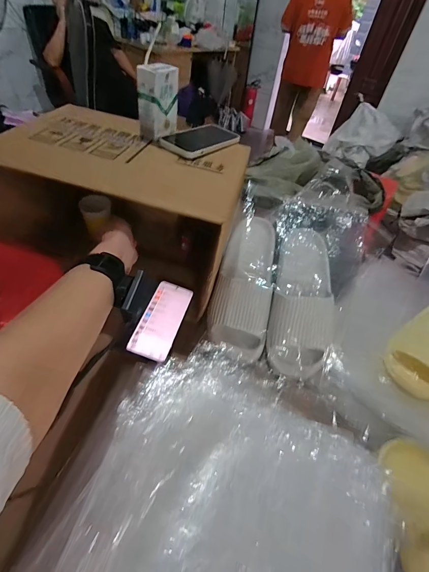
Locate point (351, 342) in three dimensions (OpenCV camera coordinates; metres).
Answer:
(0.547, 0.223, 1.147)

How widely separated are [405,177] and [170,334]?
264.2 cm

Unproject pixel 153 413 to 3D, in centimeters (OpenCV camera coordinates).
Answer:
(-7.9, 16.6, 37.7)

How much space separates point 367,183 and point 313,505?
1156mm

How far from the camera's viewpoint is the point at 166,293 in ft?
1.905

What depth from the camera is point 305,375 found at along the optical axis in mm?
497

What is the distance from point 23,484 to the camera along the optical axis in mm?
365

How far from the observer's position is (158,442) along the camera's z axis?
36.3 cm

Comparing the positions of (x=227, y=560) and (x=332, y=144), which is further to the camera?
(x=332, y=144)

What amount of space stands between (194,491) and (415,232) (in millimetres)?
2246

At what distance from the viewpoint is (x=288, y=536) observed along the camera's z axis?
0.333 metres

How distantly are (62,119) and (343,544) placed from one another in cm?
78.0

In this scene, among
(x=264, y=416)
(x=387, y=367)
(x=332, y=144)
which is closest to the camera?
(x=264, y=416)

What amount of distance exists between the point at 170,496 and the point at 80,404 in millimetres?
196

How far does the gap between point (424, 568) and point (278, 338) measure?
321 millimetres

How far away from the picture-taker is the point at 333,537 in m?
0.335

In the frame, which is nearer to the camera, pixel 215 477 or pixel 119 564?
pixel 119 564

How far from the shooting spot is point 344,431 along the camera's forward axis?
0.410 meters

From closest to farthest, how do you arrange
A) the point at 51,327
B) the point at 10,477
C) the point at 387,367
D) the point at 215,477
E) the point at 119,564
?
the point at 10,477, the point at 51,327, the point at 119,564, the point at 215,477, the point at 387,367

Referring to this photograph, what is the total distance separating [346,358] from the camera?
113.9cm

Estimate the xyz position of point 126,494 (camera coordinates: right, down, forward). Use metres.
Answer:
(-0.100, 0.235, 0.326)

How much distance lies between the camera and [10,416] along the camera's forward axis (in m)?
0.204

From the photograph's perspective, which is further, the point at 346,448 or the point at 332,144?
the point at 332,144
